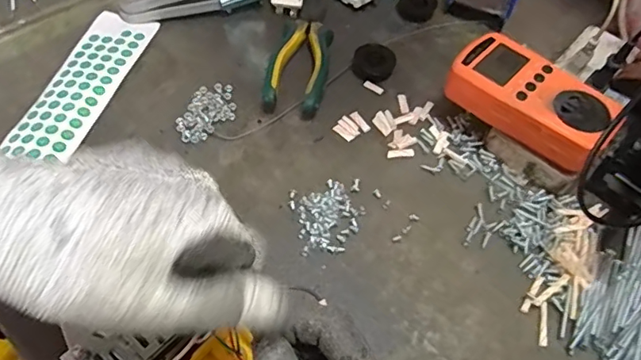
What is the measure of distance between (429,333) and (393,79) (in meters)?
0.237

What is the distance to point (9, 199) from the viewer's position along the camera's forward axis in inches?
7.27

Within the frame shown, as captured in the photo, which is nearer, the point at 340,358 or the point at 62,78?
the point at 340,358

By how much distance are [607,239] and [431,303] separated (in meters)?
0.156

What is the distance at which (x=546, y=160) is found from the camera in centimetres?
40.3

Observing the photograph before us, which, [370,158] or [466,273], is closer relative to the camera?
[466,273]

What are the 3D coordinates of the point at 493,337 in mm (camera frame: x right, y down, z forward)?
(118, 108, 353)

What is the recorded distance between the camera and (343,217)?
1.290ft

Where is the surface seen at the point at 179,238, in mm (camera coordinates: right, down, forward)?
(-55, 23, 202)

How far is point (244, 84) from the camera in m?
0.465

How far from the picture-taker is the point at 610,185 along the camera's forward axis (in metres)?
0.424

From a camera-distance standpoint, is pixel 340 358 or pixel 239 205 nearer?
pixel 340 358

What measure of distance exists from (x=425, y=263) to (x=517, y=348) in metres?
0.083

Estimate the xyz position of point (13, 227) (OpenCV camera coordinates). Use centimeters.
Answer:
(-10.8, 1.7, 18.2)

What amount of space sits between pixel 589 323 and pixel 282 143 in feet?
0.870

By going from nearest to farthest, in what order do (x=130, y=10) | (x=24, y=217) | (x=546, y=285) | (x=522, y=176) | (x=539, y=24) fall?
(x=24, y=217) < (x=546, y=285) < (x=522, y=176) < (x=130, y=10) < (x=539, y=24)

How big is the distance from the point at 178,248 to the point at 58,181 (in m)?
0.053

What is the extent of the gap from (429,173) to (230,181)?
0.162m

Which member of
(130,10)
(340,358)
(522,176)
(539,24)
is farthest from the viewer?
(539,24)

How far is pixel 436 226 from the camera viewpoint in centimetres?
39.6

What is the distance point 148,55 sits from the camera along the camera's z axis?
0.475 m

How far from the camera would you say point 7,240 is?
7.11 inches

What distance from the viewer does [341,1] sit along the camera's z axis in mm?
540
